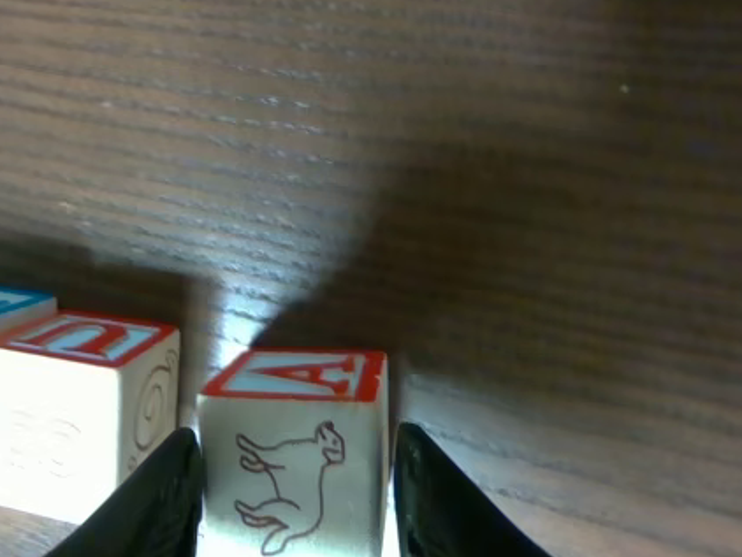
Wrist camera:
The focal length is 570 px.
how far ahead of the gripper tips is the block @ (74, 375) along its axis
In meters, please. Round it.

approx. 0.01 meters

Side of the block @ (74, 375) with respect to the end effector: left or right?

left

